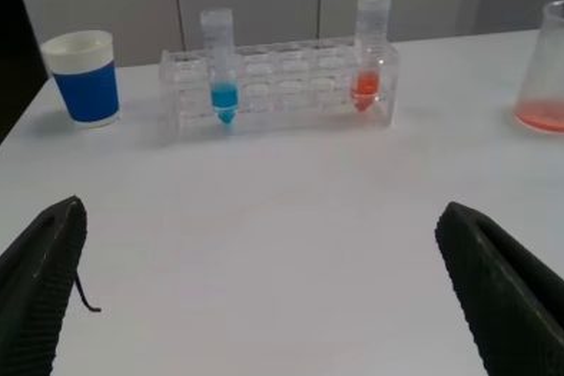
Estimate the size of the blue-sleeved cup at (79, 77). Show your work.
True span ≈ 10.9 cm
Edge pixels: (75, 31), (84, 127)
Span in pixels = √((84 - 75)² + (127 - 31)²) = 96 px
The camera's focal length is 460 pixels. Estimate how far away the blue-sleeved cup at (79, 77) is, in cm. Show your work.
Distance from the camera = focal length · true span / span in pixels = 460 · 10.9 / 96 = 52.2 cm
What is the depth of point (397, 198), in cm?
39.4
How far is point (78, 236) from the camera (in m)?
0.11
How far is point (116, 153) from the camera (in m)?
0.49
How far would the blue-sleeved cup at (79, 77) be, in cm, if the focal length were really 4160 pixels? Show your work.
Distance from the camera = focal length · true span / span in pixels = 4160 · 10.9 / 96 = 472.3 cm
